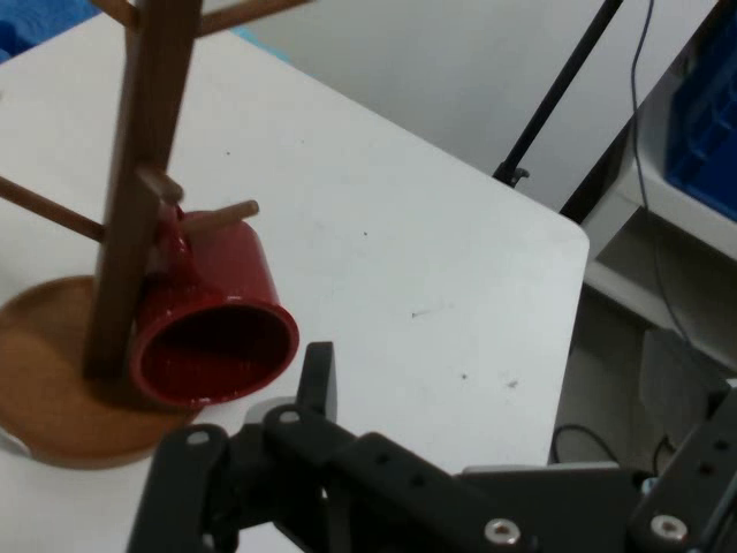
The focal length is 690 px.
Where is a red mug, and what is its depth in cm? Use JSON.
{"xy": [215, 336], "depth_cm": 47.5}
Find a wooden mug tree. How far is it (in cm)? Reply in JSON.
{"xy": [73, 406], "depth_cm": 43.8}
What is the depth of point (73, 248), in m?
0.53
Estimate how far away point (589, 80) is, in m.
1.11
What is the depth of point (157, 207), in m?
0.36
